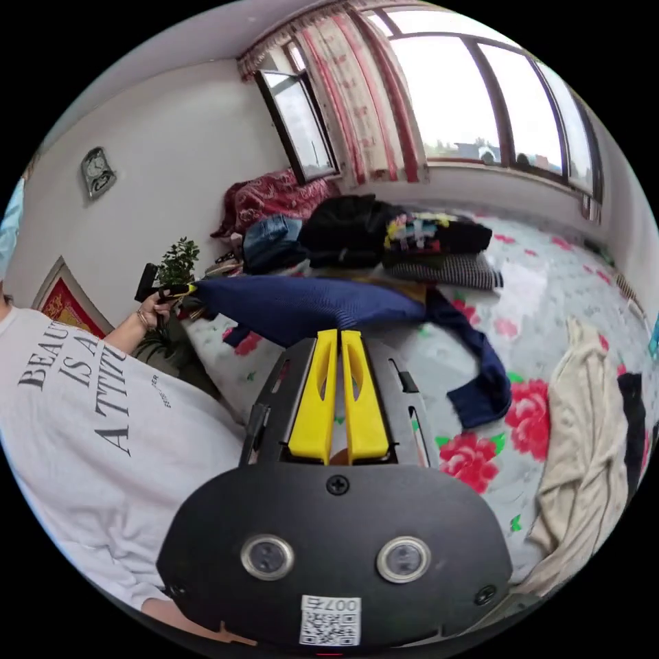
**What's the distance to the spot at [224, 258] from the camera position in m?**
1.356 meters

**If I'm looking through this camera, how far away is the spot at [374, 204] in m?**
0.624 meters

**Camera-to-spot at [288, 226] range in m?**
0.888 meters

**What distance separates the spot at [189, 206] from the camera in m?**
1.137 meters

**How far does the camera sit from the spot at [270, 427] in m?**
0.065 meters

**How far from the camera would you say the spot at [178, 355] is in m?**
1.269 meters

